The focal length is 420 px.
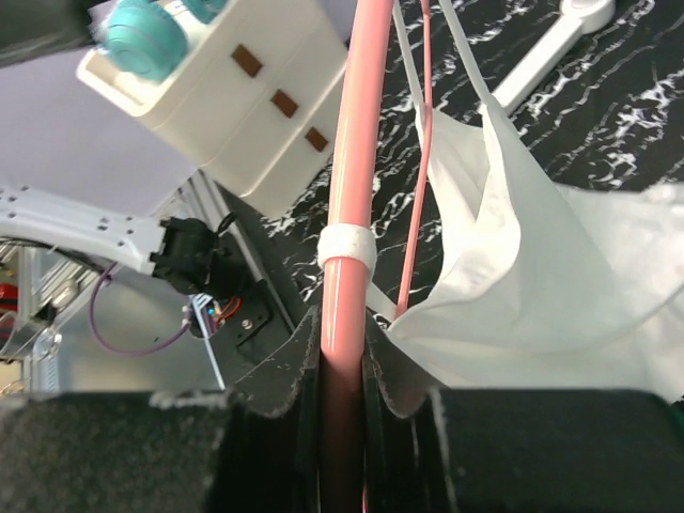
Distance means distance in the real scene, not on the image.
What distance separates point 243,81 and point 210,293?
0.283m

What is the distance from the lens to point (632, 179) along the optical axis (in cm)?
42.4

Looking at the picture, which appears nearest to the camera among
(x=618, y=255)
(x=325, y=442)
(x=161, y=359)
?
(x=325, y=442)

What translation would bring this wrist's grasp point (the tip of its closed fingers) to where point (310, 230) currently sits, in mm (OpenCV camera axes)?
(-51, -65, 467)

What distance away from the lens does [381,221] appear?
56.0cm

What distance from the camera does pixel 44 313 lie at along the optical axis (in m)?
0.898

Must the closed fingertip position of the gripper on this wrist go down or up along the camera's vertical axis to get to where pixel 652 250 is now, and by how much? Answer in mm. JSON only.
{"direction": "up", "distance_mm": 29}

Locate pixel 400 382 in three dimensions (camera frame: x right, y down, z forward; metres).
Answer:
(0.010, 0.023, 0.081)

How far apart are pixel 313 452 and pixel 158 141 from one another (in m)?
0.796

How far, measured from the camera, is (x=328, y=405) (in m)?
0.097

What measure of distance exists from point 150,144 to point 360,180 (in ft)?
2.517

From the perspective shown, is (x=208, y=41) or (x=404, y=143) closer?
(x=208, y=41)

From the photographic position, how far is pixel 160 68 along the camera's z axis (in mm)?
460

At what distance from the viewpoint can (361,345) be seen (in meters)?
0.102

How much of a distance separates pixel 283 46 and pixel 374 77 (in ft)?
1.583

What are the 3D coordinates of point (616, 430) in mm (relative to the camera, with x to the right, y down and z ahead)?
(21, 13, 32)

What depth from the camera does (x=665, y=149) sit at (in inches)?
16.52

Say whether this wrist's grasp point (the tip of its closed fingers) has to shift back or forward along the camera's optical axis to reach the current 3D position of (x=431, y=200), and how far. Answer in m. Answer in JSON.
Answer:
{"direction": "forward", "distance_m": 0.385}

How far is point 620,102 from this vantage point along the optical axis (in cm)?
46.3

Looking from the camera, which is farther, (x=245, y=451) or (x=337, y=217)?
(x=337, y=217)

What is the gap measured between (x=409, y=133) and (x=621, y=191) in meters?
0.281

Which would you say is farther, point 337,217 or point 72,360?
point 72,360

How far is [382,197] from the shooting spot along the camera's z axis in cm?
57.5

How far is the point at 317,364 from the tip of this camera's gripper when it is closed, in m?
0.055

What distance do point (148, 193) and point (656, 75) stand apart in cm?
81.3

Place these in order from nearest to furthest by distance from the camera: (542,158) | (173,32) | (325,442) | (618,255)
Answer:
1. (325,442)
2. (618,255)
3. (173,32)
4. (542,158)

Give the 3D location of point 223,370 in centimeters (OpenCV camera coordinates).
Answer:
(-17.1, 15.3, 58.5)
